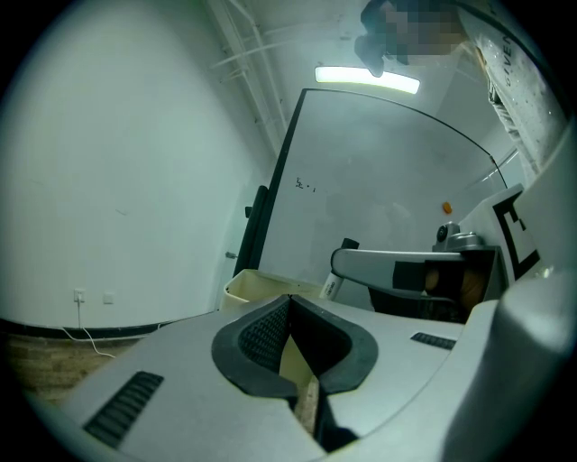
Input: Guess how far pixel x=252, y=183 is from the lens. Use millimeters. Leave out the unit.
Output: 2444
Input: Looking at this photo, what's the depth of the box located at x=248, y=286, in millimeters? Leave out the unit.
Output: 173
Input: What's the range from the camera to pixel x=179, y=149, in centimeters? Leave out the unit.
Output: 101.3
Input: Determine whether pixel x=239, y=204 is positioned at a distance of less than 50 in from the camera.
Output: no
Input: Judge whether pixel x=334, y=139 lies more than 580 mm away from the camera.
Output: no
